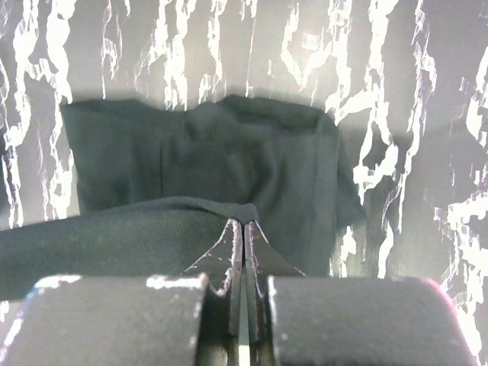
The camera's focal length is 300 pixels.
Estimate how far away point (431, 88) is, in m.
0.293
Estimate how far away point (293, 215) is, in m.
0.295
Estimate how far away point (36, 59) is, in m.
0.333
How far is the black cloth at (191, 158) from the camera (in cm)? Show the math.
True span ≈ 32.4 cm
Edges: (64, 124), (360, 204)
Span in the image = √((360 − 64)² + (204 − 124)²) = 307 px
Distance = focal length × true span ÷ span in the image = 300 × 32.4 ÷ 307 = 31.7 cm
